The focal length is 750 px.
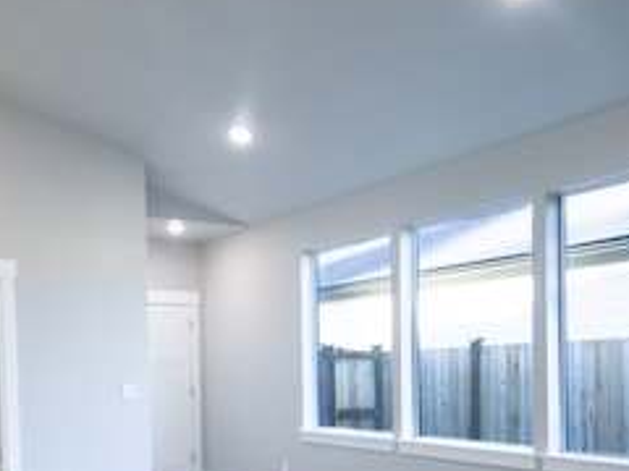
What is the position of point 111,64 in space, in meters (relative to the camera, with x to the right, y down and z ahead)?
(-1.33, -1.08, 5.04)

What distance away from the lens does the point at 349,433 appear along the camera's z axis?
6.20m

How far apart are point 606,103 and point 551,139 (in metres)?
0.43

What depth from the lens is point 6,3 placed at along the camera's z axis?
15.1ft

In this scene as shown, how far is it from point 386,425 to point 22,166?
11.7 feet

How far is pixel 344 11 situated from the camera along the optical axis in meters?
4.12

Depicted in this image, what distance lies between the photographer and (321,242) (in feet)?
22.0

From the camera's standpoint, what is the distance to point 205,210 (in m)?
7.33

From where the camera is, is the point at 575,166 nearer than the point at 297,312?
Yes

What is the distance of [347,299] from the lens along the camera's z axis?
6.62 meters

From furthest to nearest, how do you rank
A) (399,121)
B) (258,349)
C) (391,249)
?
(258,349)
(391,249)
(399,121)

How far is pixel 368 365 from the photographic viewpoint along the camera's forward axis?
251 inches

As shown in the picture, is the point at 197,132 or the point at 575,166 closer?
the point at 575,166

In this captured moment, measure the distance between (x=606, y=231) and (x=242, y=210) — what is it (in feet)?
11.6

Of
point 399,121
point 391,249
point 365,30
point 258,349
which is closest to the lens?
point 365,30

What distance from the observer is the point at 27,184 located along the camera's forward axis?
5.85 metres

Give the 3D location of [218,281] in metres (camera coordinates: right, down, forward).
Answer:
(-1.03, 0.52, 7.94)

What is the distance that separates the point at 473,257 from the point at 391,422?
58.4 inches

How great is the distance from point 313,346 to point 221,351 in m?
1.43

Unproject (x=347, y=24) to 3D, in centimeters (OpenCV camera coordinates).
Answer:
(16, -108, 422)

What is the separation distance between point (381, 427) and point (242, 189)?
2416 mm

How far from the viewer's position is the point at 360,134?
17.7 feet
